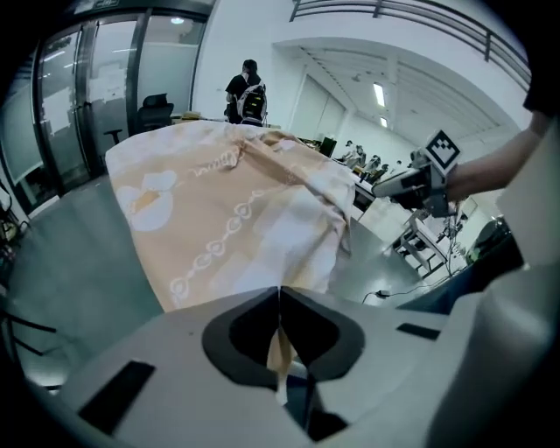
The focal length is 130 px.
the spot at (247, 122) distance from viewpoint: 136.7 centimetres.
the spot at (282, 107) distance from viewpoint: 251.8 centimetres.
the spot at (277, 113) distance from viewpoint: 256.9 centimetres.
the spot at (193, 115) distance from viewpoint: 139.7 centimetres.
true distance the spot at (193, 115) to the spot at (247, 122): 90.0 centimetres.
